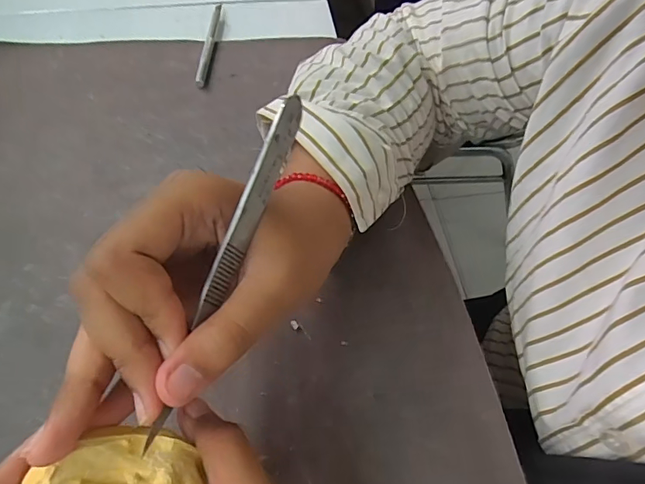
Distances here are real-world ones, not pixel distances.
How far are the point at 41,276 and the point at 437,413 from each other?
0.800 ft

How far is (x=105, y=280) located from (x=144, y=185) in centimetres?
19.8

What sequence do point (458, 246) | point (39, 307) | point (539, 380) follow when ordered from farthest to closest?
point (458, 246), point (39, 307), point (539, 380)

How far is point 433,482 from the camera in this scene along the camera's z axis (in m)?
0.214

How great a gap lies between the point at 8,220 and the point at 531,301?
0.330m

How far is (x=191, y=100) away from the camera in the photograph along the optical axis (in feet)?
1.244

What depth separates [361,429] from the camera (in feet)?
0.755

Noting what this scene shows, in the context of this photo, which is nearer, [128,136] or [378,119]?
[378,119]

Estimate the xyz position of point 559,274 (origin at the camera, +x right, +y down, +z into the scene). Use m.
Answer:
(0.117, 0.016, 0.223)

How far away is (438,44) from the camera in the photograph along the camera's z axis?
0.295m

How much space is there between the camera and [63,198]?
0.321 metres

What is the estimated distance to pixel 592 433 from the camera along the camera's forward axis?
0.207 metres

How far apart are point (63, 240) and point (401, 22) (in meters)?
0.271

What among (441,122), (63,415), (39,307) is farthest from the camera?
(441,122)

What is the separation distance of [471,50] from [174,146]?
0.218m

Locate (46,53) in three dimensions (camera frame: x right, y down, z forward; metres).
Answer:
(-0.243, -0.166, 0.408)

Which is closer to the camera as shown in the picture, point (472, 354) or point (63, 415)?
point (63, 415)

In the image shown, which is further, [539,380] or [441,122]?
[441,122]

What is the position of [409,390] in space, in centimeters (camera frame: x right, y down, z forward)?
(4.7, 7.9, 24.2)

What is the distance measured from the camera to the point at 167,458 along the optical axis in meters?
0.156

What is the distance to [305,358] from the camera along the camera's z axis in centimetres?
24.9

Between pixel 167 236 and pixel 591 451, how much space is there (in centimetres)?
21.2

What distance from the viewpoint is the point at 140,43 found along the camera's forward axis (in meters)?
0.421
